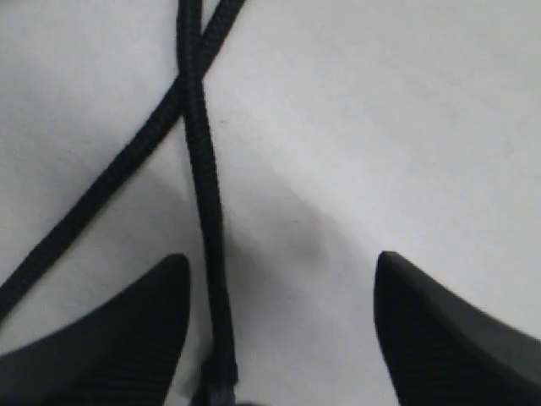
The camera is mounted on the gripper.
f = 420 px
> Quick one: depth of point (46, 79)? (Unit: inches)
About 4.8 in
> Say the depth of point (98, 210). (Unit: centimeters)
About 12.9 cm
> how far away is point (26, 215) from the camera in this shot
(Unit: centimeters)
About 12.6 cm
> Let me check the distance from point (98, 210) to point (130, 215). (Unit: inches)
About 0.4 in
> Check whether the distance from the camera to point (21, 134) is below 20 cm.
Yes
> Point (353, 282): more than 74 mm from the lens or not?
Yes
